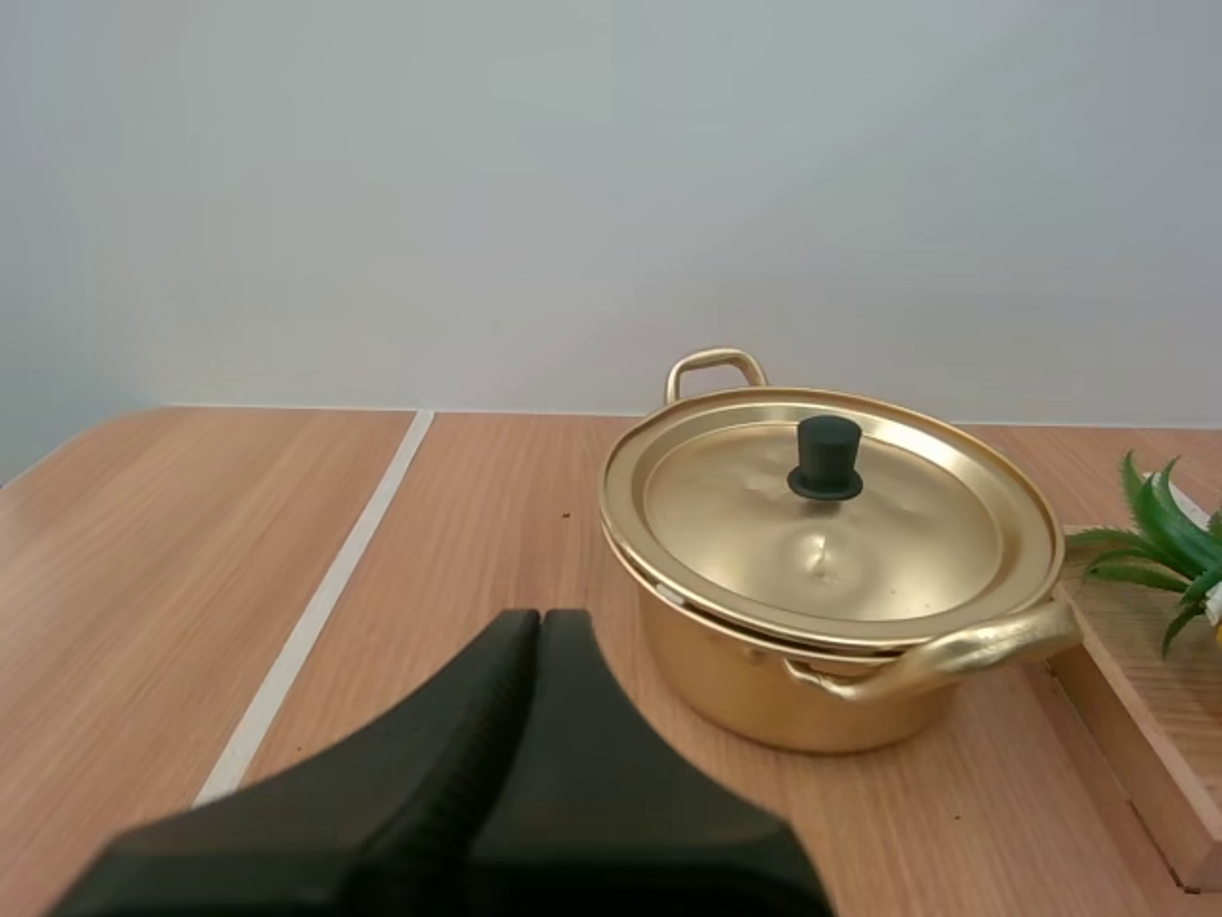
the pot measured width: 6 inches
the black knob located at [825, 476]–the gold lid located at [948, 543] distance: 2 inches
